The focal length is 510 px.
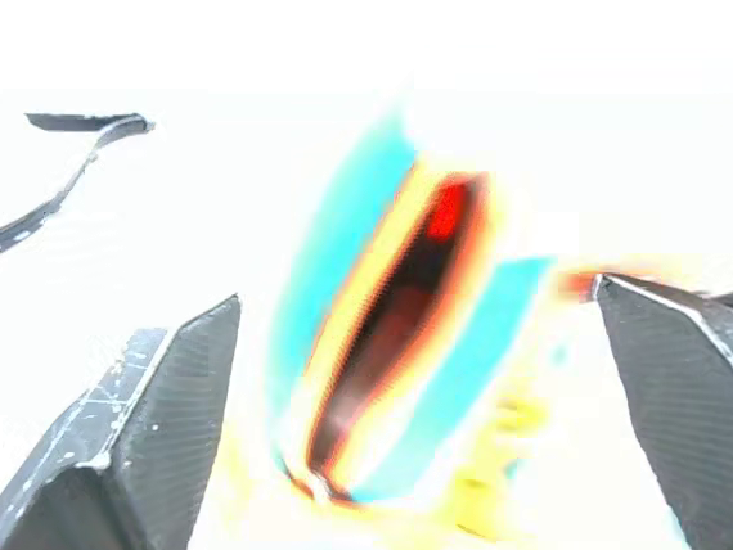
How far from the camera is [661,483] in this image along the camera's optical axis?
82mm

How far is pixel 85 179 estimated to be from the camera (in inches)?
20.65

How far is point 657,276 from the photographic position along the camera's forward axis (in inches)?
3.89

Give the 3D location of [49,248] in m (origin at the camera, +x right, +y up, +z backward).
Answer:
(-0.263, 0.022, -0.421)

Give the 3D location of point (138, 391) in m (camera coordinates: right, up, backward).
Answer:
(-0.030, -0.015, -0.066)

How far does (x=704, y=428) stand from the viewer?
0.232ft

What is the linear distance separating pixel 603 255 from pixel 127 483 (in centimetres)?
8.7

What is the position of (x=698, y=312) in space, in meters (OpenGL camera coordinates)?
(0.048, -0.006, -0.072)

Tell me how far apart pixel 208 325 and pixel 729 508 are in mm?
81

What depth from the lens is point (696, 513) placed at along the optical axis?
0.071 metres

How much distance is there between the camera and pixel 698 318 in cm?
7.1

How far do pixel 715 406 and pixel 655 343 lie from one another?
15 millimetres

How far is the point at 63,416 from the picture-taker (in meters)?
0.066

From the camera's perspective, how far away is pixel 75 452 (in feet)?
0.191

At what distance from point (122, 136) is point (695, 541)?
0.681 metres

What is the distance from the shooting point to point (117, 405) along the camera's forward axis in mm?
64
